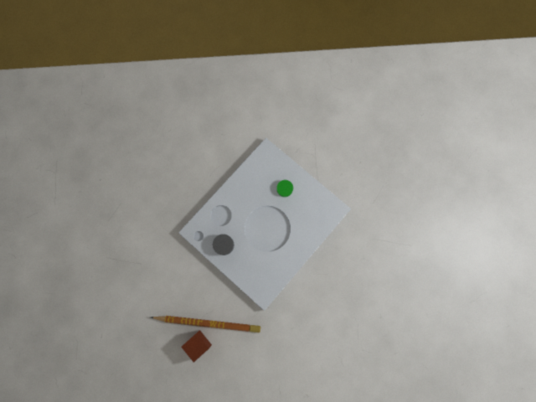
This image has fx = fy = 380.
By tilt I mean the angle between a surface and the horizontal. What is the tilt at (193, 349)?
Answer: 0°
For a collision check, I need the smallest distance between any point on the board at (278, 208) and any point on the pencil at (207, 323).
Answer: 0.6 in
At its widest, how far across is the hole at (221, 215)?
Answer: 0.9 in
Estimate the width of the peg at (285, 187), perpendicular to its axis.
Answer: 0.7 in
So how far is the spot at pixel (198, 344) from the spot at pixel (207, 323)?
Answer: 0.9 in
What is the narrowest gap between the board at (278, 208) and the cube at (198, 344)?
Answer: 2.4 in
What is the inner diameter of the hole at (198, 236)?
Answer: 0.4 in
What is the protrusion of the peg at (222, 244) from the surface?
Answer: 0.5 in
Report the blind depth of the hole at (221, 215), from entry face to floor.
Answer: 0.2 in
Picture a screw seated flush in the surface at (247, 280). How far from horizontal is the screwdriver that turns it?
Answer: 90°
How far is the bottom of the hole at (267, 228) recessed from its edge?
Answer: 0.2 in
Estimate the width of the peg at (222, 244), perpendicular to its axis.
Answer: 0.9 in
